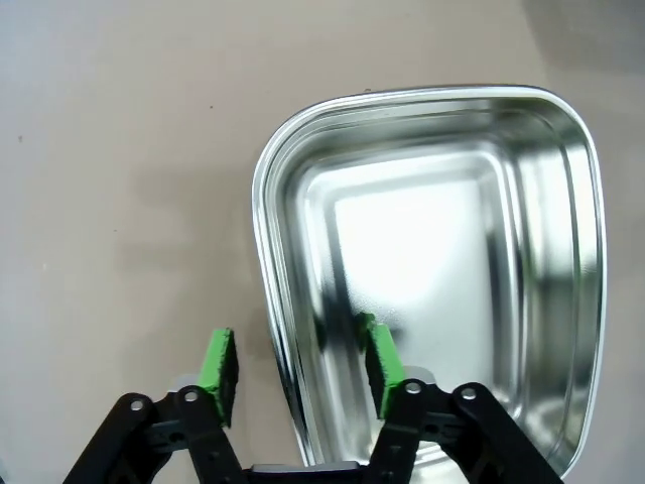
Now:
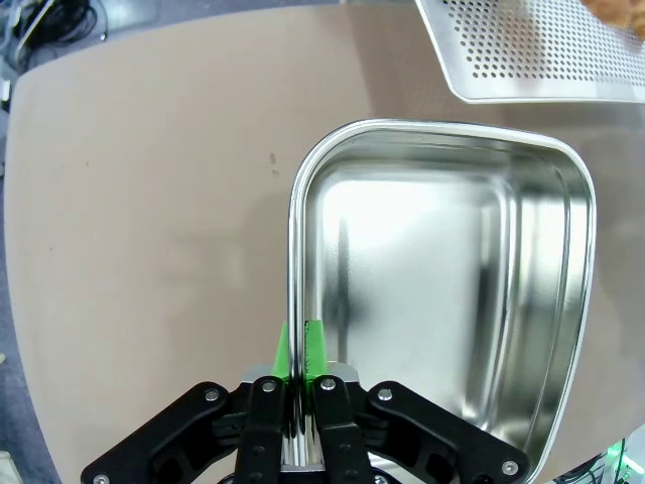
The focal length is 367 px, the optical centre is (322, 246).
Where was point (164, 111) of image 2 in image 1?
[147, 25]
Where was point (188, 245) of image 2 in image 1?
[212, 278]
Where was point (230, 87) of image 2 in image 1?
out of view
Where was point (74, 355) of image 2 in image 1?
[53, 446]
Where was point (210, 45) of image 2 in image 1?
out of view
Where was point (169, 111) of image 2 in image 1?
[157, 24]
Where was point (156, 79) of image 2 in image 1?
out of view
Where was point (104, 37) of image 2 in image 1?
out of view
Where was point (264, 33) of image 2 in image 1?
out of view
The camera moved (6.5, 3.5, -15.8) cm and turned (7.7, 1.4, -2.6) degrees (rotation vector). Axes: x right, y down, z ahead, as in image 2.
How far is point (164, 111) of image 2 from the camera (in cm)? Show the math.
Match in image 1: (147, 25)
Lens distortion: too large to triangulate
Depth by eye ≈ 31.8 cm
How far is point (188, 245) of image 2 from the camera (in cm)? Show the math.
Match in image 1: (212, 278)
Lens distortion: small
Corrected for the turn = (212, 278) rotated by (-7.7, -1.4, 2.6) degrees = (197, 324)
Shift in y = 324 - 245 = 79 px
Pixels from centre = 324 - 246 = 78 px
Depth = (focal length * move down - pixels from centre * move ahead) / shift = (367 * 3.5 - 78 * (-15.8)) / 79 = (1284.5 - (-1232.4)) / 79 = 2516.9 / 79 = 31.9 cm
